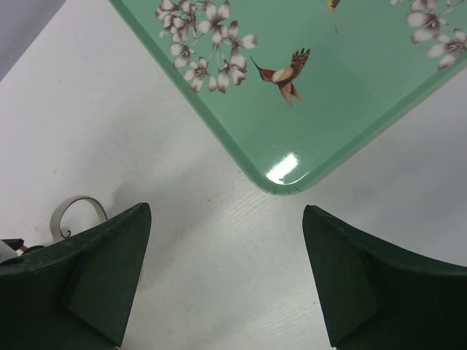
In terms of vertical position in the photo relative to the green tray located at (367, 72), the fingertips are further down.
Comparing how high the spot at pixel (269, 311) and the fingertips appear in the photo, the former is lower.
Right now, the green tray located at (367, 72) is 238 millimeters from the gripper tips.
